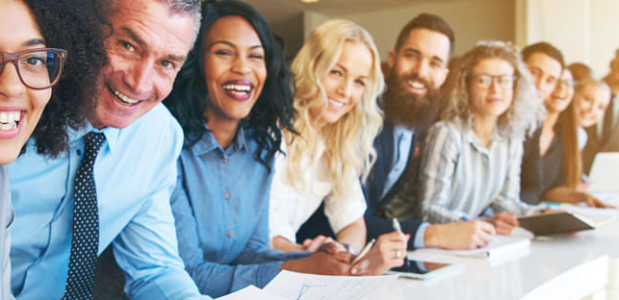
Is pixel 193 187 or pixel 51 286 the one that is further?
pixel 193 187

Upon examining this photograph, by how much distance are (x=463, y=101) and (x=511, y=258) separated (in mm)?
1216

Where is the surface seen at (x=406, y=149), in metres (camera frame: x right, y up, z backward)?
(0.45, 0.00, -2.98)

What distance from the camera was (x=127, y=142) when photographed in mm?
1478

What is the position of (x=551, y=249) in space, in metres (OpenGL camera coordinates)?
(0.87, -0.36, -2.34)

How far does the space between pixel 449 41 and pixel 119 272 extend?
211 cm

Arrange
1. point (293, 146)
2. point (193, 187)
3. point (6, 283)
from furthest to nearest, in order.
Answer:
point (293, 146) > point (193, 187) > point (6, 283)

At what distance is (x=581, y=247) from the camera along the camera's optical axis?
7.82ft

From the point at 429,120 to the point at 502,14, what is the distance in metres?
6.72

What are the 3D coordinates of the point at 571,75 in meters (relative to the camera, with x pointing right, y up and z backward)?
(1.80, 0.52, -4.48)

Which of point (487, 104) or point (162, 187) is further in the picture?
point (487, 104)

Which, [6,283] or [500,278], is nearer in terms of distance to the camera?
[6,283]

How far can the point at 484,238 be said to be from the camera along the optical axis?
225 cm

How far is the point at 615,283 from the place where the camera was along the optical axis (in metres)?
2.21

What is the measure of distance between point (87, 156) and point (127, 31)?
296mm

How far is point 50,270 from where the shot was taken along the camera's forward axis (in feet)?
4.68

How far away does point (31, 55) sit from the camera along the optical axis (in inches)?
35.0

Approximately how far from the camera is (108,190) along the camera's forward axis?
1427 mm

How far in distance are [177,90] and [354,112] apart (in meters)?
0.86

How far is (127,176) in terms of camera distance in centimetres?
146

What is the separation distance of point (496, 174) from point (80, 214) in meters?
2.40

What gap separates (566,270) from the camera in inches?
76.8

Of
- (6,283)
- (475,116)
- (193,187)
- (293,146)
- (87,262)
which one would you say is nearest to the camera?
(6,283)
